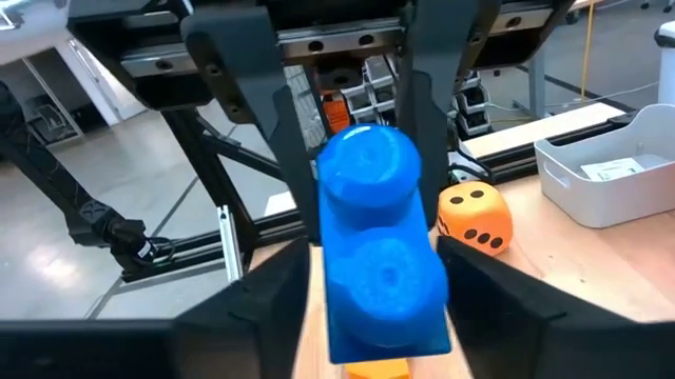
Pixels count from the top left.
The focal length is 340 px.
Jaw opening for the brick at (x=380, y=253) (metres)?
Approx. 0.027 metres
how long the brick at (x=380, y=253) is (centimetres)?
Approx. 5.9 centimetres
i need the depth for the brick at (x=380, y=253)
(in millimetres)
Approx. 77 millimetres
